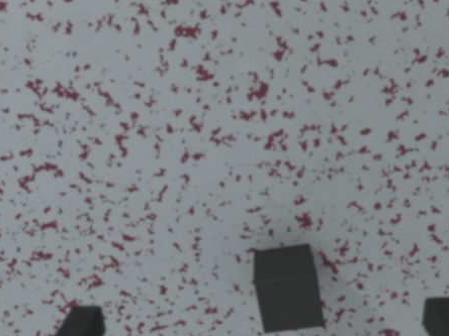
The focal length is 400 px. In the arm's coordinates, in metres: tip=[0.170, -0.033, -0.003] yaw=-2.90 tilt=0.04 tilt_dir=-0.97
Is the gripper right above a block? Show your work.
Block: pixel (287, 289)
Where the gripper would land: (258, 184)
Gap right in the picture ≈ 0.010 m
Gap up in the picture ≈ -0.034 m
Picture right, in the arm's axes = (cos(yaw), sin(yaw)) = (cos(-2.90), sin(-2.90)) = (-0.971, -0.239)
Picture up, in the arm's axes = (-sin(yaw), cos(yaw)) = (0.239, -0.971)
Move = gap right × picture right + gap up × picture up = 0.010 × (-0.971, -0.239) + (-0.034) × (0.239, -0.971) = (-0.018, 0.031) m
Target = tip + move = (0.170, -0.033) + (-0.018, 0.031) = (0.152, -0.002) m
Distance to move = √((-0.018)² + 0.031²) = 0.036 m
Lined up (within 0.02 m)? 0.036 ≥ 0.02, so no
